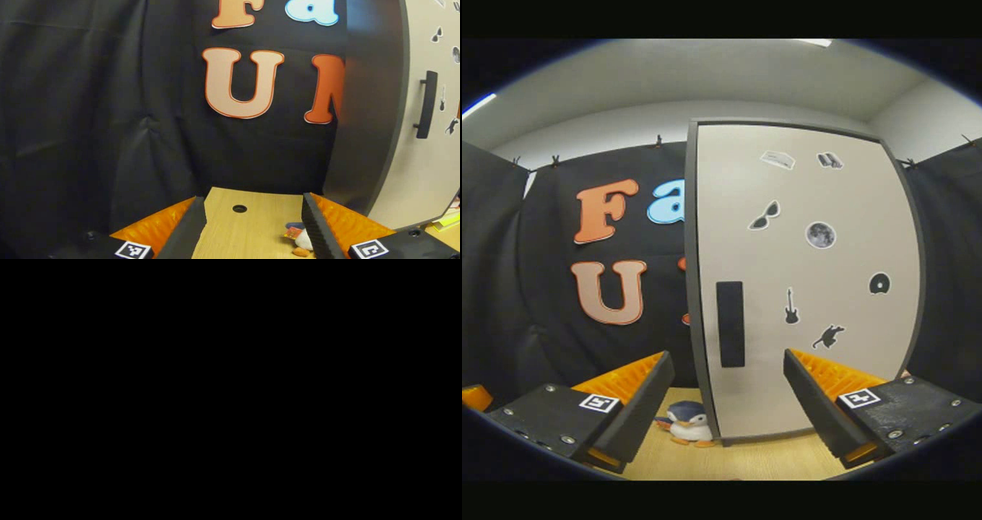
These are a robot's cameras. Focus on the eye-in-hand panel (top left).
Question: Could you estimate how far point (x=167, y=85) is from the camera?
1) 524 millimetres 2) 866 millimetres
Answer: 2)

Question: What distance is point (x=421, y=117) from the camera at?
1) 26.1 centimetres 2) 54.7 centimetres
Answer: 1)

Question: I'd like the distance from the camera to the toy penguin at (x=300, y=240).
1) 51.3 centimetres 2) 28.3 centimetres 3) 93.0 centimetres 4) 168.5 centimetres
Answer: 1)

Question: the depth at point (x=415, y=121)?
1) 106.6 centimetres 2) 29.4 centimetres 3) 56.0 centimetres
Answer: 2)

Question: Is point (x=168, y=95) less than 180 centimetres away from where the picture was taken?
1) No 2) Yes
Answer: 2)

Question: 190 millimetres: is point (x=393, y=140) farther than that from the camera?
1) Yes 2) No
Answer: 1)

